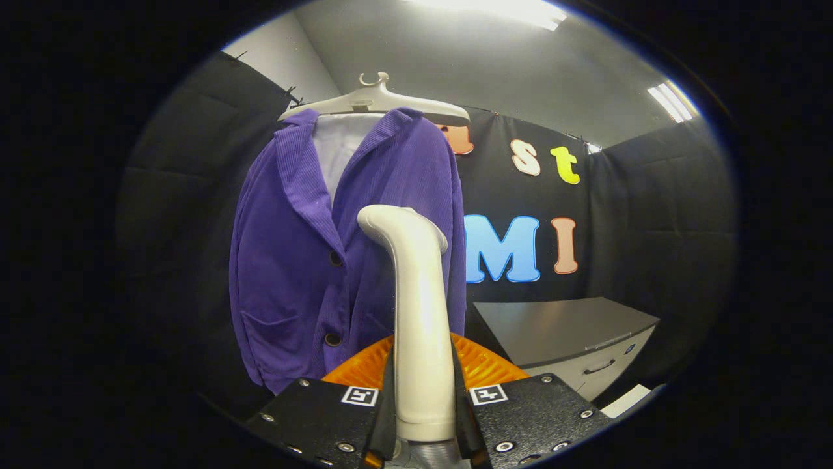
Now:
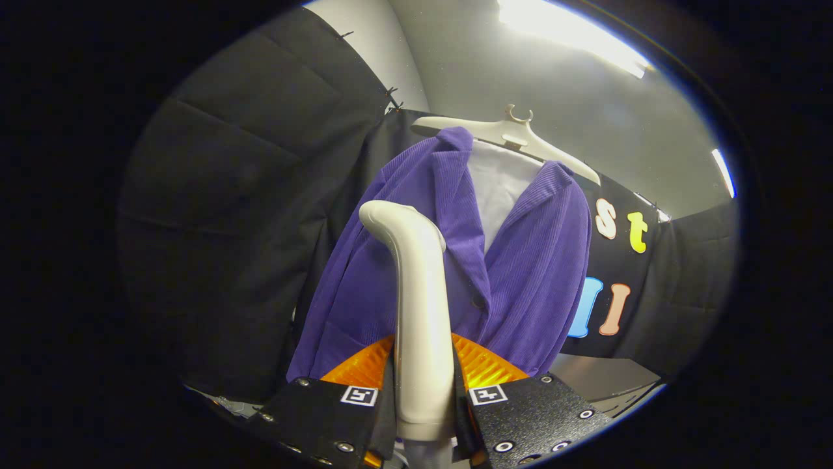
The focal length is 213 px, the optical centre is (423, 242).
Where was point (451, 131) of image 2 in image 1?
[296, 114]
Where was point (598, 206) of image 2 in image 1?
[513, 147]
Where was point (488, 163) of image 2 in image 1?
[333, 131]
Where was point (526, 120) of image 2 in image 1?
[378, 82]
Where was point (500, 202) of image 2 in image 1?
[344, 161]
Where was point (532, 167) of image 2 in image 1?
[373, 121]
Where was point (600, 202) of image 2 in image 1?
[515, 143]
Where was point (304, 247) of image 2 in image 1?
hidden
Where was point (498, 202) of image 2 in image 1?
[342, 161]
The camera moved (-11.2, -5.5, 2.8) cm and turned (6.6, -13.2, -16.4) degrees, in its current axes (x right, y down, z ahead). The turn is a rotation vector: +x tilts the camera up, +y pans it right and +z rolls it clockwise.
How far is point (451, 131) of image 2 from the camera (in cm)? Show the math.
In image 1: (296, 114)
Lens distortion: too large to triangulate
Depth ≈ 26.3 cm
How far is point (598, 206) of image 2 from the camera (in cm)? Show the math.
In image 1: (513, 147)
Lens distortion: too large to triangulate
Depth ≈ 77.2 cm
